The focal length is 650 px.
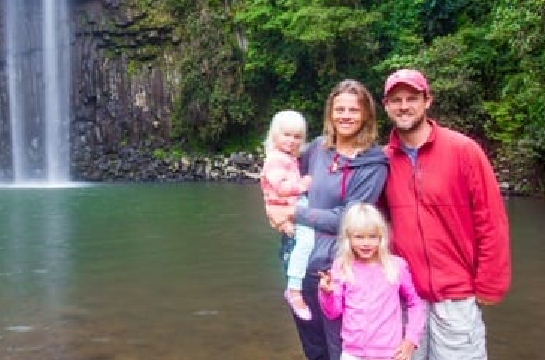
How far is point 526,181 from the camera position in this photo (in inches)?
609

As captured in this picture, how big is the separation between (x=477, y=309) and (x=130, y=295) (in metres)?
4.42

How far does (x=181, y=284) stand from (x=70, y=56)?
62.3ft

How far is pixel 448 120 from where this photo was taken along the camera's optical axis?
56.0 feet

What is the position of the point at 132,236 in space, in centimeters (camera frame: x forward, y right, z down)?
(1002, -220, 88)

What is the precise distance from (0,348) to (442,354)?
3529 mm

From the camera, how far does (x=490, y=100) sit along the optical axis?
1714 cm

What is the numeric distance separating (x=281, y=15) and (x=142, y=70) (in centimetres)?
606

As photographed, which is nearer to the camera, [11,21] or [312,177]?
[312,177]

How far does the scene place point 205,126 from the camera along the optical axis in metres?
23.1

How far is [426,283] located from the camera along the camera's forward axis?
2.58 metres

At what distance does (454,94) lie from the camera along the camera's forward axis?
16865mm

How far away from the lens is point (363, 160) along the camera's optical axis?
258 cm

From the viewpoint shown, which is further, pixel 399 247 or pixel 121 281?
pixel 121 281

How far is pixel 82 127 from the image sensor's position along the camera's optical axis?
2355 cm

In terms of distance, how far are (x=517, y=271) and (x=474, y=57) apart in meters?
10.9

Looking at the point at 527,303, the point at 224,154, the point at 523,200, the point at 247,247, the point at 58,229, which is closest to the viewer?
the point at 527,303

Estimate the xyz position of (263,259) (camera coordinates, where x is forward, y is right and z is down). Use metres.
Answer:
(8.32, -0.14, 0.99)

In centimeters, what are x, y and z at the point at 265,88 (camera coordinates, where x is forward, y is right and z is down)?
(2342, -33, -327)

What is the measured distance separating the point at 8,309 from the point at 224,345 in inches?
88.5

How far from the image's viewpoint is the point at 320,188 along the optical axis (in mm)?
2663

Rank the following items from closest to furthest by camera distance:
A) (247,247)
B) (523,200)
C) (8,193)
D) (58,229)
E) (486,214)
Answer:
(486,214) < (247,247) < (58,229) < (523,200) < (8,193)

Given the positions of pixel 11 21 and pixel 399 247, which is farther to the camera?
pixel 11 21
